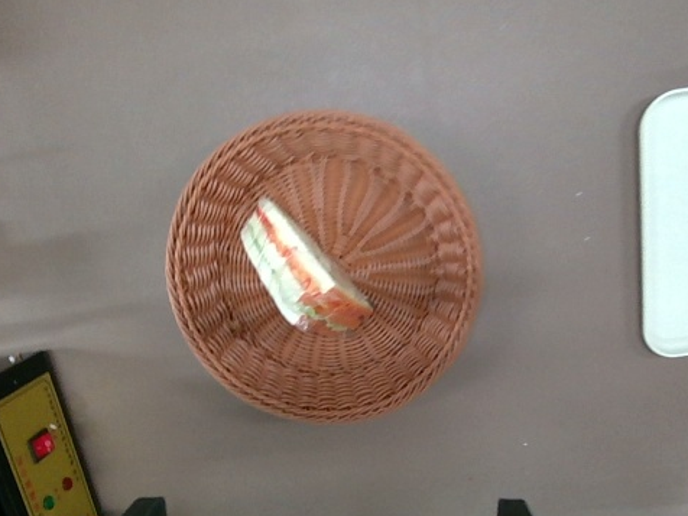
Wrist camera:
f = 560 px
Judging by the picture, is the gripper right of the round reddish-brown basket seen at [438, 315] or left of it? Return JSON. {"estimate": "left"}
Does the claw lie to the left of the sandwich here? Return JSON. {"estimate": false}
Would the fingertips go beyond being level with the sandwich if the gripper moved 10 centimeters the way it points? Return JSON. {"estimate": false}
